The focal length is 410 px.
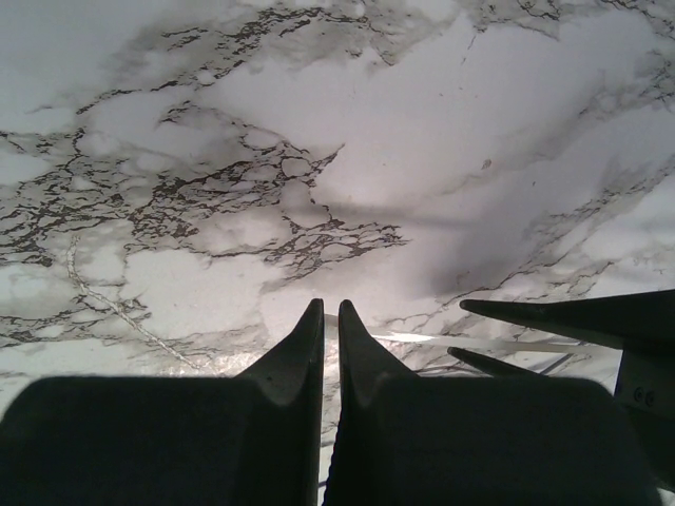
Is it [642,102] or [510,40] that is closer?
[510,40]

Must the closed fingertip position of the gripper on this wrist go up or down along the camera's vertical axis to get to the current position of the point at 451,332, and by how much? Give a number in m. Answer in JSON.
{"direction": "down", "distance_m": 0.027}

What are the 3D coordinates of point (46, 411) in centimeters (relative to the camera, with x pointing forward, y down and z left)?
(3.2, 1.2, 2.3)

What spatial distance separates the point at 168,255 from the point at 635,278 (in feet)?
0.944

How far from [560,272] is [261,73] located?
0.203 metres

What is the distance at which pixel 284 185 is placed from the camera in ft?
0.578

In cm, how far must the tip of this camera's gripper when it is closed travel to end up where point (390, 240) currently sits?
6.6

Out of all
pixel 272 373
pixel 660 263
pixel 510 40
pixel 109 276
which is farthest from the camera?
pixel 660 263

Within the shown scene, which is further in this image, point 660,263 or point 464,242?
point 660,263

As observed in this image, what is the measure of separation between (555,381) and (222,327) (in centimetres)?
17.1

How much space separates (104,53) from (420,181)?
137 millimetres

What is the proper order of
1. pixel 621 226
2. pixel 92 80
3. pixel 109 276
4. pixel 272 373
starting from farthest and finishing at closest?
pixel 621 226, pixel 109 276, pixel 92 80, pixel 272 373

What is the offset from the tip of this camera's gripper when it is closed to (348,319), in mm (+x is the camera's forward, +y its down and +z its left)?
(-29, 1, -10)

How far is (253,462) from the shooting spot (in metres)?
0.036

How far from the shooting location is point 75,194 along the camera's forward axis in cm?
15.2

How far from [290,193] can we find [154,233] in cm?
5.8

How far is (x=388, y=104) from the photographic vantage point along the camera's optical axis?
0.589ft

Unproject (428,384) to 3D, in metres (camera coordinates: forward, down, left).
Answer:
(0.034, 0.011, -0.008)

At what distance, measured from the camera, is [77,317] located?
167 mm

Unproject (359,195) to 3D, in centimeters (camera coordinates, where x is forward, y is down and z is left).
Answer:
(18.9, -2.7, -1.0)

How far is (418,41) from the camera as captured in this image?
17.4cm

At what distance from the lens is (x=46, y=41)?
0.135 metres

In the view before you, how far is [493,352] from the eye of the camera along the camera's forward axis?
0.251 m

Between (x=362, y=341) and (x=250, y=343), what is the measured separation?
10.7cm

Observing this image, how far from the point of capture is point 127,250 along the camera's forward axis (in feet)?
0.539

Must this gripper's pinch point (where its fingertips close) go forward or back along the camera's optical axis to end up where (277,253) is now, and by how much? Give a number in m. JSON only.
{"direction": "forward", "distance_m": 0.036}
